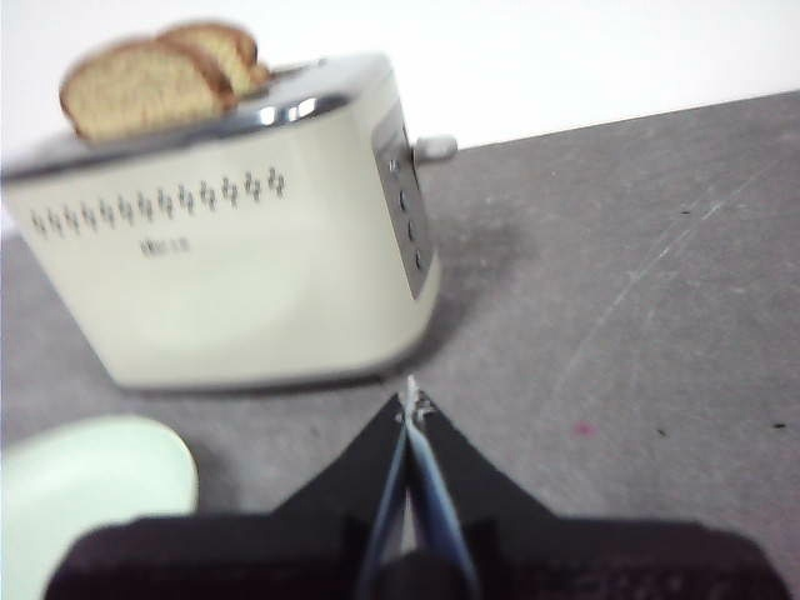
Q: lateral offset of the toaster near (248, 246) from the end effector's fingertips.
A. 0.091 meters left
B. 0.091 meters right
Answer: A.
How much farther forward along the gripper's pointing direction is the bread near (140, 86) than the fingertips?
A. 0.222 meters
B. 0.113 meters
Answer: A.
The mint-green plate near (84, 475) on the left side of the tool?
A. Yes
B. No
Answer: A.
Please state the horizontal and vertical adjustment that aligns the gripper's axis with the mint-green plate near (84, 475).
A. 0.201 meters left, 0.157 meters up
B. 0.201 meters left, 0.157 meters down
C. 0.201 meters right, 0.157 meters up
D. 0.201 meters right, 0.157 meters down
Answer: B.
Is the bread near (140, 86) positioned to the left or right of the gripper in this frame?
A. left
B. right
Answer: A.
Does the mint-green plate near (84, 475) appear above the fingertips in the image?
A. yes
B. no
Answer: B.
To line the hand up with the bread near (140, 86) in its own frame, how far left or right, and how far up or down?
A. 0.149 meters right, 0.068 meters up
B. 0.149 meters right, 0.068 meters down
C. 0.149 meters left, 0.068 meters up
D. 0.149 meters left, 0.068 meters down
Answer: C.
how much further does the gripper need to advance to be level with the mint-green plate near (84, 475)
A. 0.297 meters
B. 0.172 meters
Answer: B.
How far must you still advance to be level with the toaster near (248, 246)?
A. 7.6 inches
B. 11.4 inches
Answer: A.
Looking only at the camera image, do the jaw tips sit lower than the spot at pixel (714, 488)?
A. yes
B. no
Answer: B.
